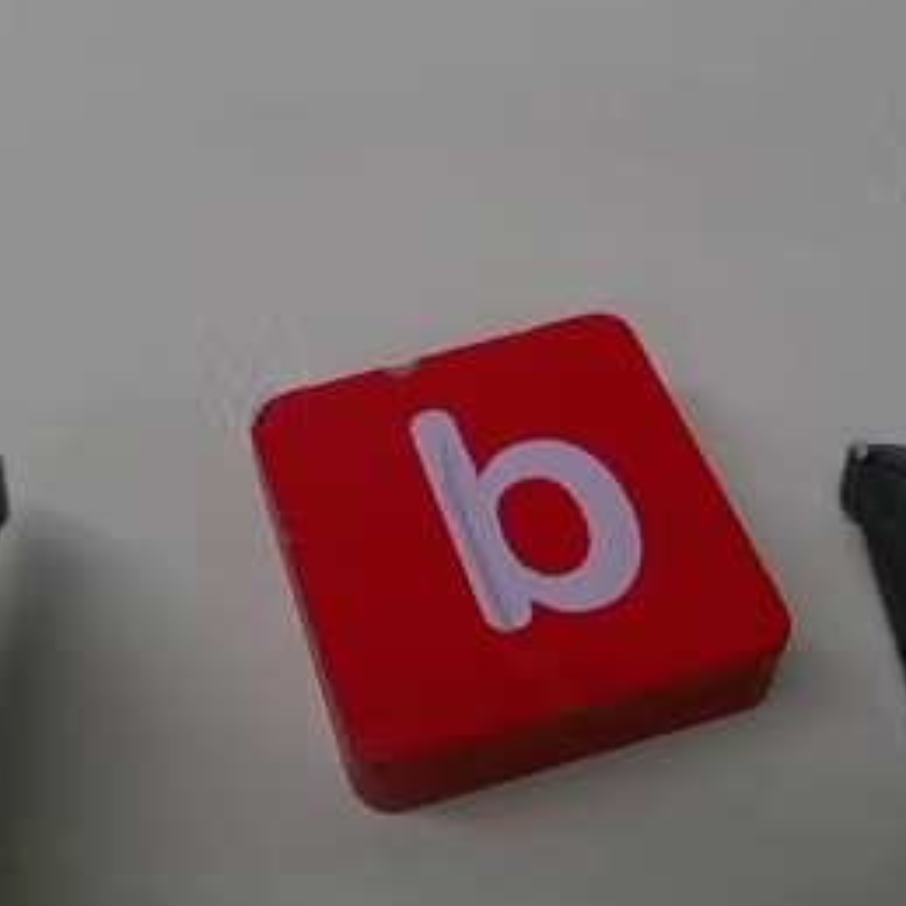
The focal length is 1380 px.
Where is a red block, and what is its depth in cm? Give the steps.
Position in the image: (529, 578)
Opposite edges: (301, 614), (717, 492)
Apparent size = √((717 - 301)² + (614 - 492)²) = 434 px
Actual size ≈ 3.4 cm
Distance = focal length × actual size / apparent size = 1380 × 3.4 / 434 = 10.8 cm
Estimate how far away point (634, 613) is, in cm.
10.1
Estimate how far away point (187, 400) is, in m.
0.131
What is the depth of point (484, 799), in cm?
10.9
